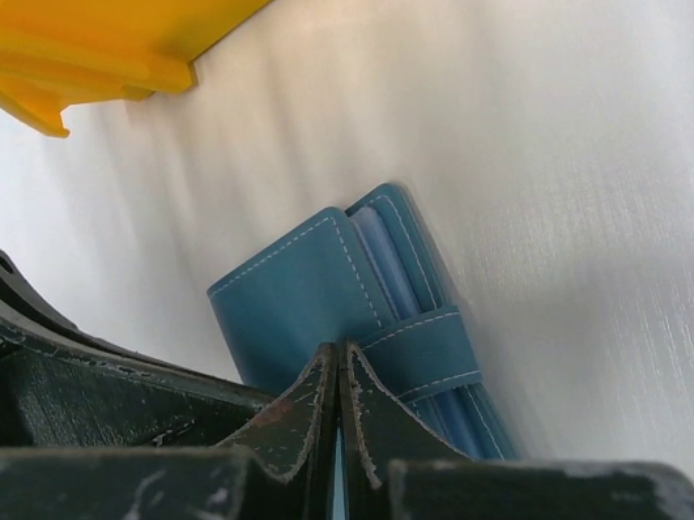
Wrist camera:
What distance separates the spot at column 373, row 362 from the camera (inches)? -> Roughly 5.5 inches from the viewpoint.
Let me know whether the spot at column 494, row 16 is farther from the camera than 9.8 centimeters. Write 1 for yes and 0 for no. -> 1
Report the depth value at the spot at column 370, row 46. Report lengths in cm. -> 15.3 centimeters or so.
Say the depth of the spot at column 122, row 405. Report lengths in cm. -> 13.0 centimeters, roughly.
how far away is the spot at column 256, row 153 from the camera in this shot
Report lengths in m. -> That's 0.182 meters.
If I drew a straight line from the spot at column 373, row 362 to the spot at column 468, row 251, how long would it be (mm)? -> Estimated: 40 millimeters.
